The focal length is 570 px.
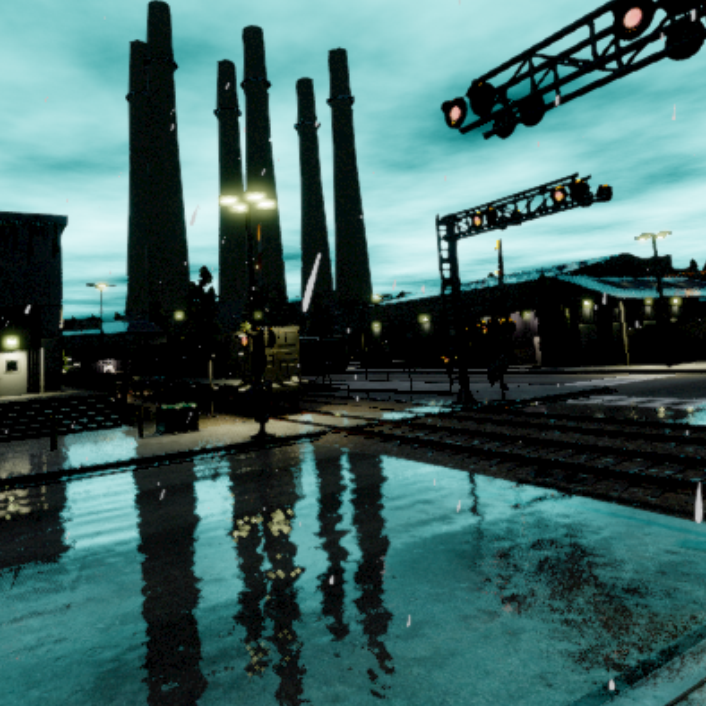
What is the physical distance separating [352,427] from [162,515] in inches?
416

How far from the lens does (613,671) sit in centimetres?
601

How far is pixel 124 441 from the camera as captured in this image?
2165 cm

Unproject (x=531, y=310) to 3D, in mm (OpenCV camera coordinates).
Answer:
(15936, -4042, 52240)

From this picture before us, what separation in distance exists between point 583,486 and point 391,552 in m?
5.14

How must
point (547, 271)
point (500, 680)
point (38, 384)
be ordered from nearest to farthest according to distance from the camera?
point (500, 680) → point (38, 384) → point (547, 271)

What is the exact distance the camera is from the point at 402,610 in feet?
24.6

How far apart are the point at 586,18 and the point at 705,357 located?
208 feet

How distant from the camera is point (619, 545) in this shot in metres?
9.26

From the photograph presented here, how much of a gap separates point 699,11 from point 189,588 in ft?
37.8

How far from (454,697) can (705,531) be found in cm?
611

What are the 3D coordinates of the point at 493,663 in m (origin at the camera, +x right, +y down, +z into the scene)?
(1.39, 3.07, 6.23)

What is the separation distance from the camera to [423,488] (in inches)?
526

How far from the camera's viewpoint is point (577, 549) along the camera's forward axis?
921 cm

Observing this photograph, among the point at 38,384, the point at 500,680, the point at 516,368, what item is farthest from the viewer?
the point at 516,368

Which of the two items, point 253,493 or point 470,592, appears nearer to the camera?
point 470,592

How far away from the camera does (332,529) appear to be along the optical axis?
1079 cm

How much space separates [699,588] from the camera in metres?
7.69

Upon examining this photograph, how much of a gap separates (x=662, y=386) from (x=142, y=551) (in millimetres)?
30530

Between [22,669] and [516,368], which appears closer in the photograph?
[22,669]

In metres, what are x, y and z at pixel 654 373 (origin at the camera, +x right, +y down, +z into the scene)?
(20.77, 1.18, 41.01)

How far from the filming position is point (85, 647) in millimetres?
6941

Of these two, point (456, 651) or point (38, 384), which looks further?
point (38, 384)
